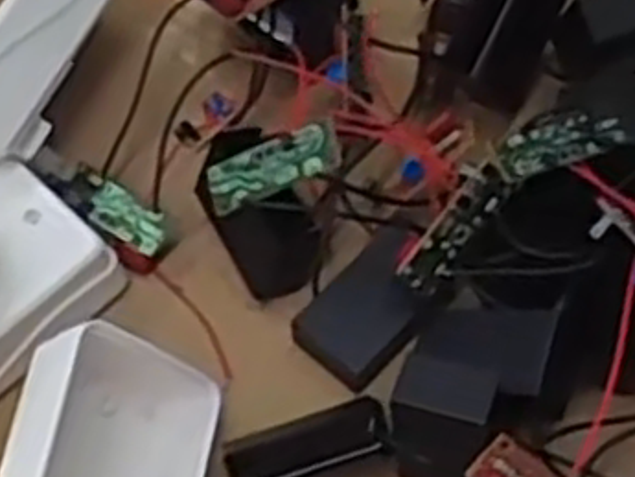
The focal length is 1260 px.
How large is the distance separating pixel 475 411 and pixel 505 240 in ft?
0.20

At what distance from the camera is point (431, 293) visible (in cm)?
39.0

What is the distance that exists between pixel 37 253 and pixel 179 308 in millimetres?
49

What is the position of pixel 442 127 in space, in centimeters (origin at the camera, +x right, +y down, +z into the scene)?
(4.1, -3.6, 41.3)

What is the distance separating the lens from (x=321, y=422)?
1.244 feet

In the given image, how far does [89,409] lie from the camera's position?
386 mm

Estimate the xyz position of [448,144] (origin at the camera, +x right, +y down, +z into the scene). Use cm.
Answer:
(4.3, -3.1, 41.3)

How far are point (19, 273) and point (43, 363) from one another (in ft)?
0.16

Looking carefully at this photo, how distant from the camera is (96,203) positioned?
435 mm

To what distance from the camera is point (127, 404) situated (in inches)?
15.35

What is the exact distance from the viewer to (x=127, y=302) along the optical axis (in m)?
0.42

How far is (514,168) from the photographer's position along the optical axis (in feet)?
1.28

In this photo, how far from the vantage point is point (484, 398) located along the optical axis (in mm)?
350

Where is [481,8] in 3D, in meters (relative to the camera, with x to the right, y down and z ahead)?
(0.057, -0.079, 0.440)

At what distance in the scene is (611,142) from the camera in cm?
39.7

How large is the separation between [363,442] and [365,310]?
4.3cm

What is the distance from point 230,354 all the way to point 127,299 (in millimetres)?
40

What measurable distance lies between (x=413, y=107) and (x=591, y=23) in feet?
0.23
